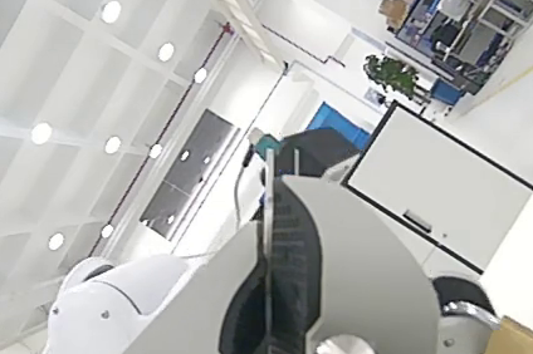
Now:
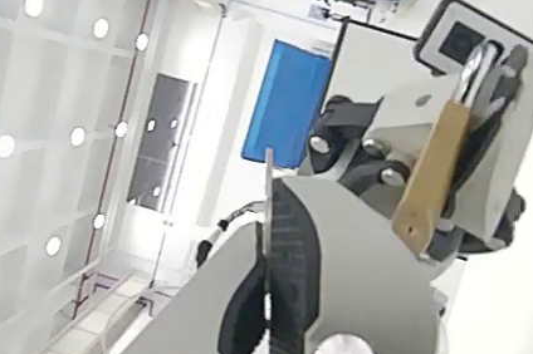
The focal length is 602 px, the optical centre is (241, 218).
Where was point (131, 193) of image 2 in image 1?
[146, 214]
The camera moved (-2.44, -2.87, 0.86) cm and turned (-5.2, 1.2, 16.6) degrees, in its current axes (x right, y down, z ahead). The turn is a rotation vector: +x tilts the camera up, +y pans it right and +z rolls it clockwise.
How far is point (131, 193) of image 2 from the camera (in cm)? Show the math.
In image 1: (146, 214)
Lens distortion: small
Without the rotation = (146, 214) rotated by (5.2, -1.2, -16.6) degrees = (128, 189)
Disparity in y = 189 − 193 = -4 px, too small to triangulate
Estimated depth ≈ 748.4 cm
